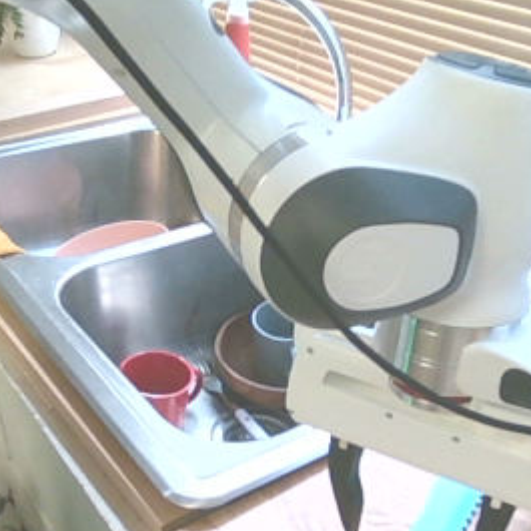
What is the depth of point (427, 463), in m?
0.513
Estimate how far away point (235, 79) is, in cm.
44.3
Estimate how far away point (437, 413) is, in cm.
49.5
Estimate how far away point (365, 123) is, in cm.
38.5
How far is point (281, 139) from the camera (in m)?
0.401
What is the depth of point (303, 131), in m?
0.401
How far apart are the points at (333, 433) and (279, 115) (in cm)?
22.9
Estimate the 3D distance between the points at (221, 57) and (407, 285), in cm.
16.3
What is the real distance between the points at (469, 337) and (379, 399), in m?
0.095
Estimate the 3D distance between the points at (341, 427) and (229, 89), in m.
0.233
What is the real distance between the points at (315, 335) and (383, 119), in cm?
17.2
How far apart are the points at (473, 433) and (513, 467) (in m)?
0.030
